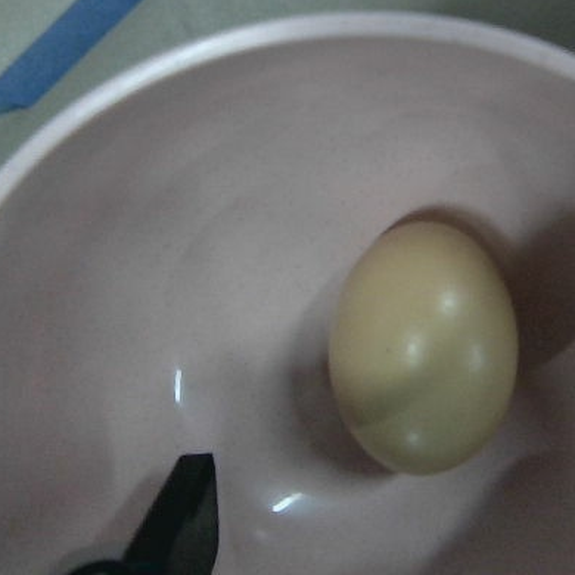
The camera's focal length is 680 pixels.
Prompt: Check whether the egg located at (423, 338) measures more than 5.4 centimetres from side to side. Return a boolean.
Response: false

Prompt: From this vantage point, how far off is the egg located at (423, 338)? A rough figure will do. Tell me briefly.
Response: Close to 15 centimetres.

